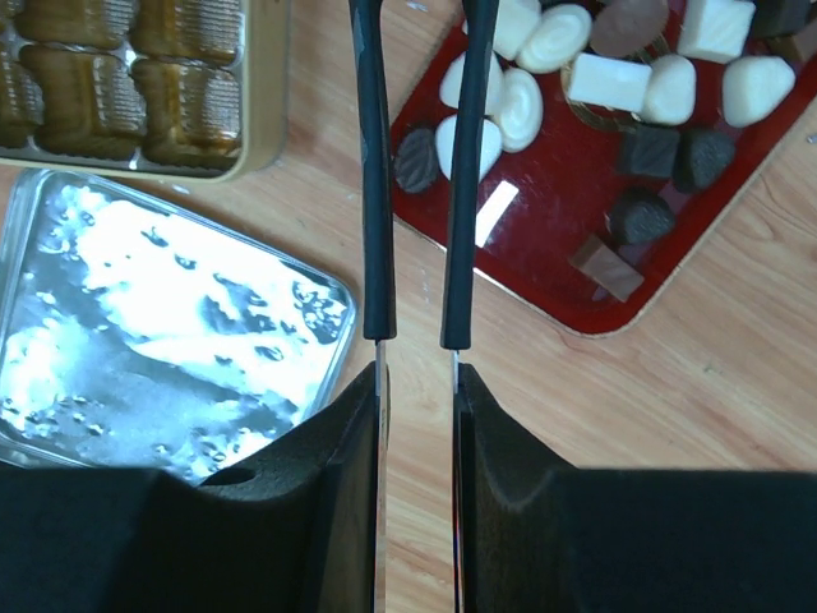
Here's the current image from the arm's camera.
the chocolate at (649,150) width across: 2.7 cm
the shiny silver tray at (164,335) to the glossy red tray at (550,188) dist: 23.1 cm
